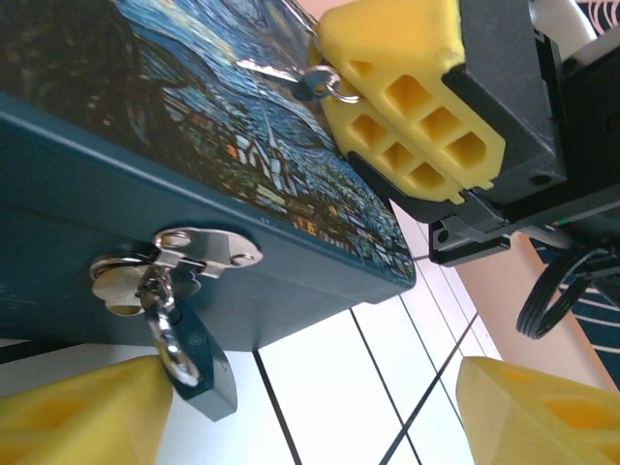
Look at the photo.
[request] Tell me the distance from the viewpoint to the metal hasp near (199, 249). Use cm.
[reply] Approx. 7.3 cm
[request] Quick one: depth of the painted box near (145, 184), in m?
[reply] Approx. 0.057 m
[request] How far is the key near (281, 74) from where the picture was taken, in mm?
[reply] Approx. 113 mm
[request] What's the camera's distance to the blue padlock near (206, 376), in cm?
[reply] Approx. 8.3 cm
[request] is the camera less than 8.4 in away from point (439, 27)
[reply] Yep
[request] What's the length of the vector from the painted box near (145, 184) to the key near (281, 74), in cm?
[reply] Approx. 7.1 cm
